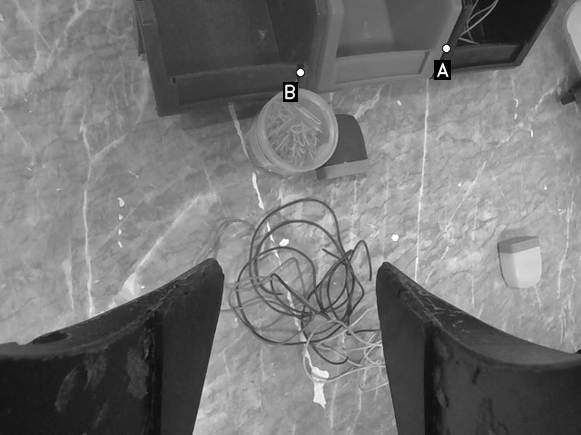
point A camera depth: 13.0 inches
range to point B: 11.6 inches
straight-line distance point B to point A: 5.4 inches
